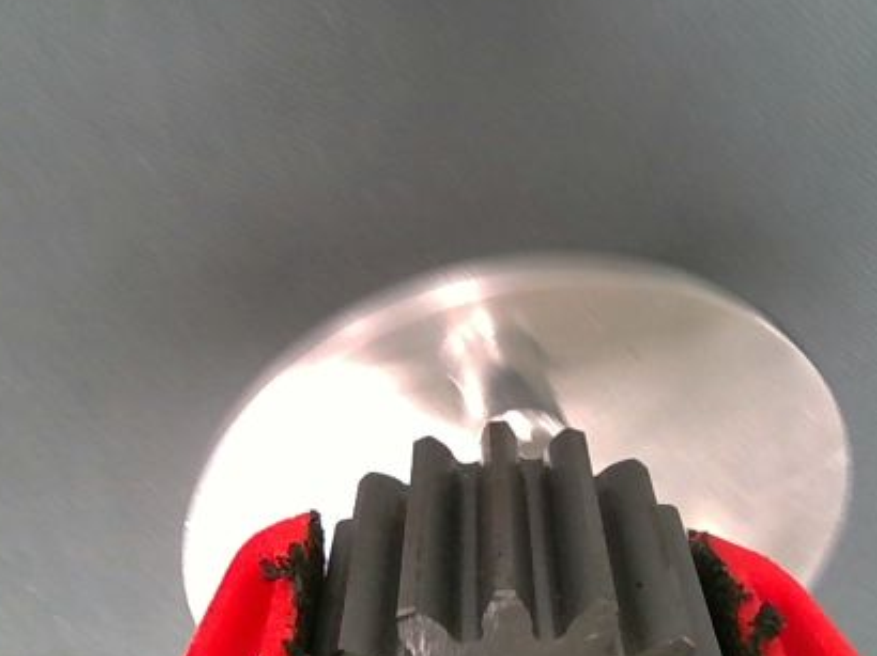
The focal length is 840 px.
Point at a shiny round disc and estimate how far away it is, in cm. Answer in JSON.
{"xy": [634, 353], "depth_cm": 14.5}
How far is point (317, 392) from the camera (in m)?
0.142
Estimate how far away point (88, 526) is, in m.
0.160
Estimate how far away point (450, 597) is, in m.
0.077
